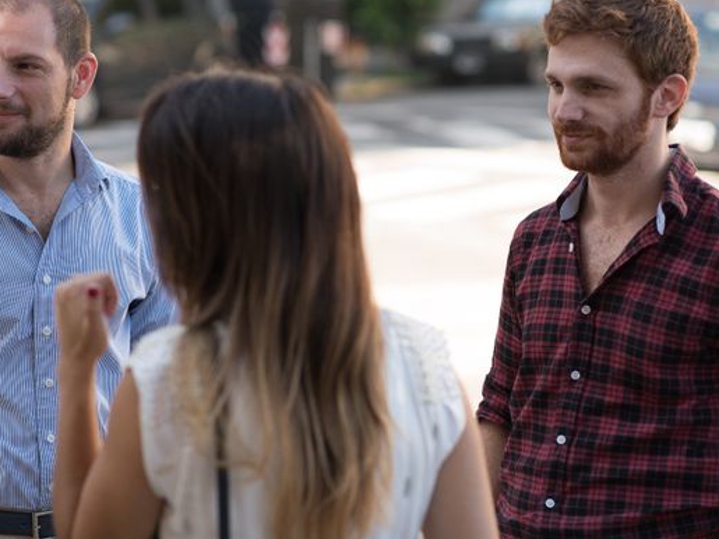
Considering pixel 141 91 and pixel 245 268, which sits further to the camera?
pixel 141 91

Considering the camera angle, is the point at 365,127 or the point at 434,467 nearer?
the point at 434,467

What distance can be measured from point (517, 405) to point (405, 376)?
0.89m

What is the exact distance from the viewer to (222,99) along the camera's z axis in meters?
2.22

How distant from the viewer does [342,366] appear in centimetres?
221

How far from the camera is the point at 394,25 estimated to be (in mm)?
28350

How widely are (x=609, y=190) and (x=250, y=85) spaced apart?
1072 mm

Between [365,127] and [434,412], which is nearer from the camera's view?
[434,412]

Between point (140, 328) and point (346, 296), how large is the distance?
1.43 metres

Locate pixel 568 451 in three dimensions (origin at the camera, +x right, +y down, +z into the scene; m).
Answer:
(0.37, 0.32, 3.00)

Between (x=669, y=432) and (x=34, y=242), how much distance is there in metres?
1.34

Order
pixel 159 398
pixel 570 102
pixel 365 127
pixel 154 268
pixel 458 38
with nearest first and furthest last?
pixel 159 398, pixel 570 102, pixel 154 268, pixel 365 127, pixel 458 38

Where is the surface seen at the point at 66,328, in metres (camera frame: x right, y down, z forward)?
(-0.39, 0.08, 2.27)

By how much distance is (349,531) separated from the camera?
2203mm

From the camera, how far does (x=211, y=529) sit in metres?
2.18

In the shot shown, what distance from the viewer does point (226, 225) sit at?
7.22ft

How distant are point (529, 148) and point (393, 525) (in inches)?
620

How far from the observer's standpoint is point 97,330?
89.3 inches

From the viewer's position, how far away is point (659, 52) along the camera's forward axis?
3.04 meters

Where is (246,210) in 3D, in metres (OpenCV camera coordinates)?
(-0.15, -0.08, 2.19)

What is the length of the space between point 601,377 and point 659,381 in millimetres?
109

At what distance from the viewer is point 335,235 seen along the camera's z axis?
2231mm

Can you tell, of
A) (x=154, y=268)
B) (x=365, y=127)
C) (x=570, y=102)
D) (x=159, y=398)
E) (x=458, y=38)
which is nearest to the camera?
(x=159, y=398)
